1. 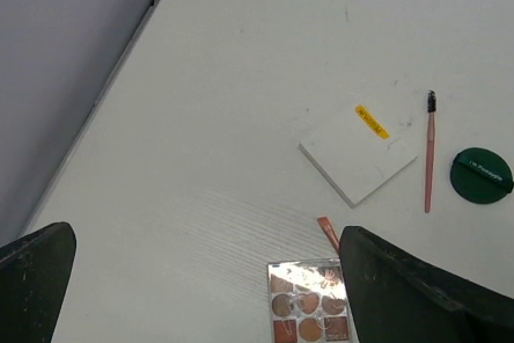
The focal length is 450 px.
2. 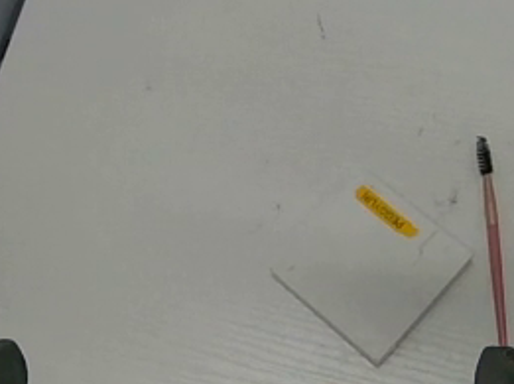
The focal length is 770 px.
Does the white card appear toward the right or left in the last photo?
right
